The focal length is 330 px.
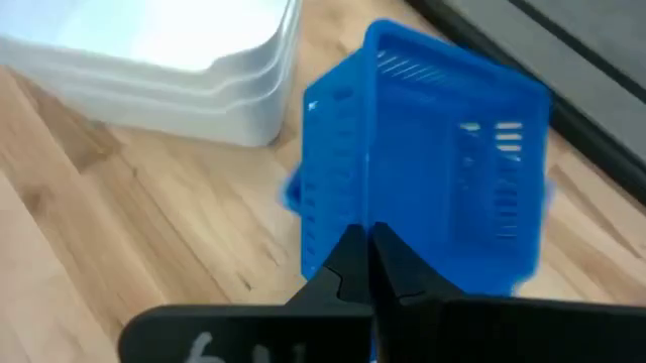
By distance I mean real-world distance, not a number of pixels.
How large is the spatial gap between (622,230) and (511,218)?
0.174 m

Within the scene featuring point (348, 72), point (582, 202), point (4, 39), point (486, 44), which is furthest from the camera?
point (486, 44)

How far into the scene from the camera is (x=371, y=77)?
11.3 centimetres

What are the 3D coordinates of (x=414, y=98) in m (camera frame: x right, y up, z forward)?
(0.050, 0.048, 0.183)

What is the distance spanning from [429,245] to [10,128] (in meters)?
0.356

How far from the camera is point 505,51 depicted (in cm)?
34.0

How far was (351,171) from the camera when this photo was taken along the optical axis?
0.395 feet

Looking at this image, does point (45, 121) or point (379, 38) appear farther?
point (45, 121)

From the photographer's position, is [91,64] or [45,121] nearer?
[91,64]

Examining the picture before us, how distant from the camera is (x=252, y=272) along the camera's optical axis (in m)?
0.251

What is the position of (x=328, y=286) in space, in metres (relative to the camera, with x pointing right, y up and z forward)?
(0.001, -0.020, 0.064)

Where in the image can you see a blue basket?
(434, 162)

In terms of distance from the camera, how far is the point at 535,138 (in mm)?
194

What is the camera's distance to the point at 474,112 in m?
0.200

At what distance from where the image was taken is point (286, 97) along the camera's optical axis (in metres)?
0.276

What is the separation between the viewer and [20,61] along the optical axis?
0.679 feet

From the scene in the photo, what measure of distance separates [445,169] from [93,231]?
0.266m

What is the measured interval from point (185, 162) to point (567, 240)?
33.8 centimetres
